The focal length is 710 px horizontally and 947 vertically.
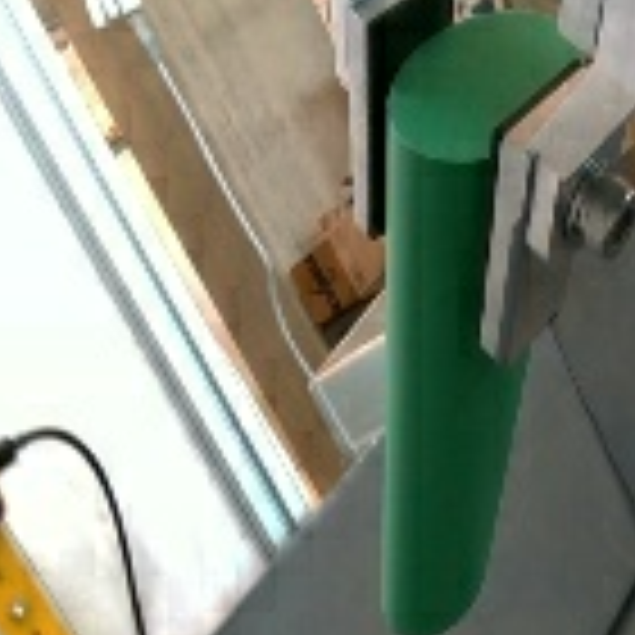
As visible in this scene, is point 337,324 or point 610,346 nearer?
point 610,346

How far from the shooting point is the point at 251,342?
3133 mm

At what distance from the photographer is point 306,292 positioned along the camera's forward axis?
3.031 m

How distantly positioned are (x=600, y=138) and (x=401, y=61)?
0.041 metres

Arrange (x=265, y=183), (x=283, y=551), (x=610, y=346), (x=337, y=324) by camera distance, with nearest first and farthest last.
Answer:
(x=283, y=551)
(x=610, y=346)
(x=337, y=324)
(x=265, y=183)

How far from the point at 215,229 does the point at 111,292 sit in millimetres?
2559

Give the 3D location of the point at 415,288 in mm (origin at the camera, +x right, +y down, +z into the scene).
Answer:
(19, -4, 134)

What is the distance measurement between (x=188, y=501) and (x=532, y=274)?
49.3cm

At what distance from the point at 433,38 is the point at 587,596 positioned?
0.410 meters

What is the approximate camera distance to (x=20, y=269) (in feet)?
1.829

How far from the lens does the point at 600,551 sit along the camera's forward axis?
482 millimetres

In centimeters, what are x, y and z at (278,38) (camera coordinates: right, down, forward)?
(-16.5, -95.3, 338.8)

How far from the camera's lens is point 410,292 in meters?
0.136

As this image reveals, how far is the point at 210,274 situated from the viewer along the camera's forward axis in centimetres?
321.6

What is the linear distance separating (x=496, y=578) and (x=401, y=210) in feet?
1.301

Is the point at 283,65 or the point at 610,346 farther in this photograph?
the point at 283,65

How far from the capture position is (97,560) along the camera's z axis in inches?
21.54

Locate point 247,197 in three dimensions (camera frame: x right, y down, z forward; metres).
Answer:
(-0.288, -0.378, 3.123)

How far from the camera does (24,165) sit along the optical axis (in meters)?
0.572

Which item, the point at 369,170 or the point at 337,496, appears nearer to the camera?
the point at 369,170

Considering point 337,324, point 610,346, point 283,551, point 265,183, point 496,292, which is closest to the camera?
point 496,292

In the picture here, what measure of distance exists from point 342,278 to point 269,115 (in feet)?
2.460

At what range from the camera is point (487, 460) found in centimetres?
16.0
